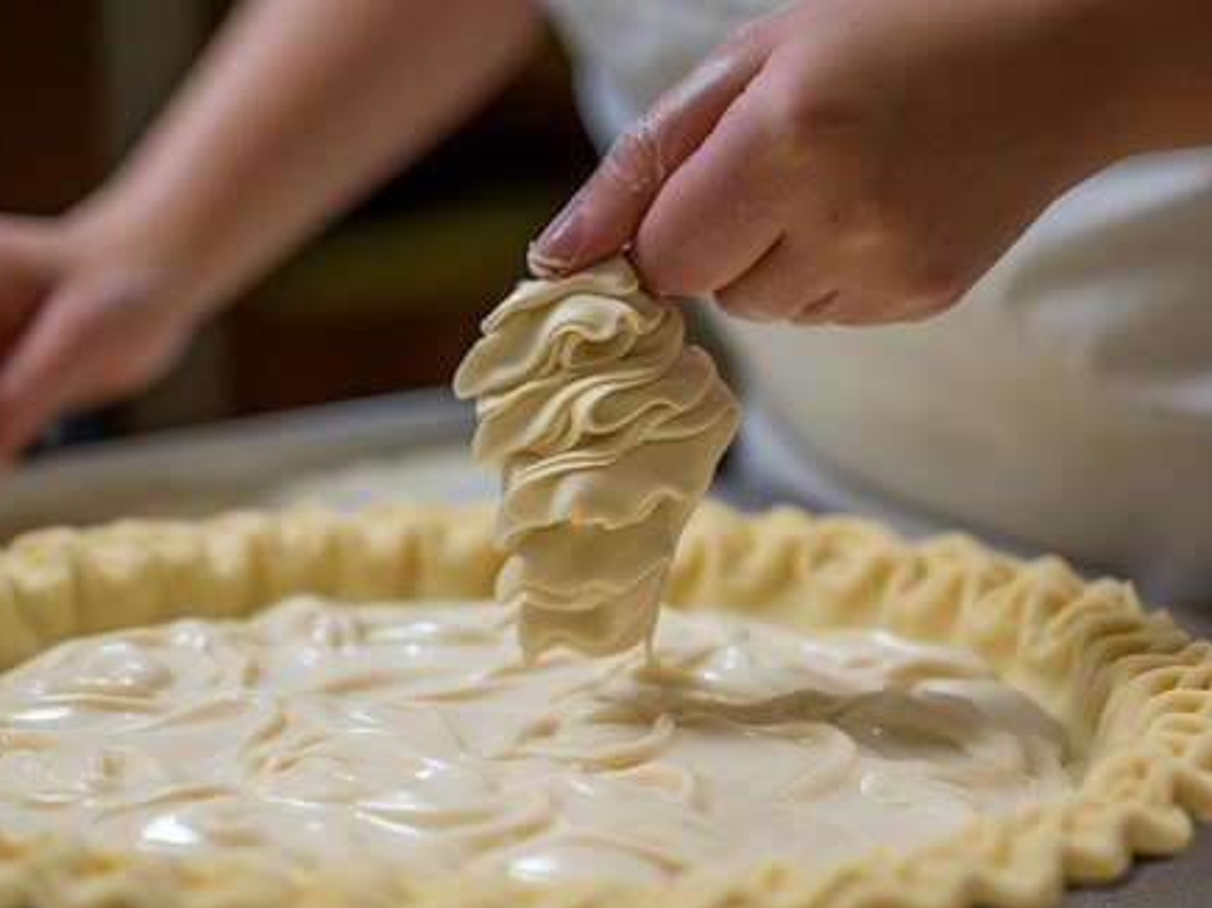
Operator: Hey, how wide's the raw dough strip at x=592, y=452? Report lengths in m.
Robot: 0.046 meters
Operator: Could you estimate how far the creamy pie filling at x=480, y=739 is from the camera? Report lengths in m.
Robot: 0.634 meters
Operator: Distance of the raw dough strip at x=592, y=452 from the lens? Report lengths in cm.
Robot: 62.8 centimeters
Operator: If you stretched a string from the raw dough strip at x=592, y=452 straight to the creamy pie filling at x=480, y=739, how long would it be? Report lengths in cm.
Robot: 5.7 centimeters
